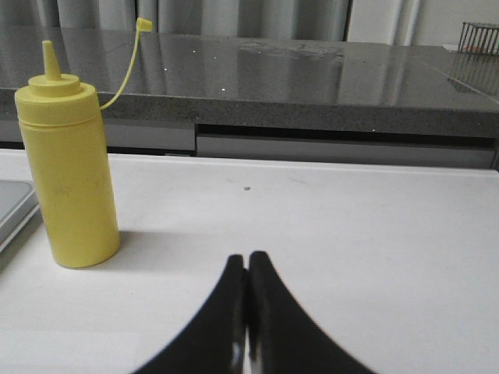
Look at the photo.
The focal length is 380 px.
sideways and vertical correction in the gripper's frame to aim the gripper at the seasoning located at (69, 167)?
14.7 cm to the left, 3.0 cm down

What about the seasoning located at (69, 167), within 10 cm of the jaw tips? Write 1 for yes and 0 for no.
0

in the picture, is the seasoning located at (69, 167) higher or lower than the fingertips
higher

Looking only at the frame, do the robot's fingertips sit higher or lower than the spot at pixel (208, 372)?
higher

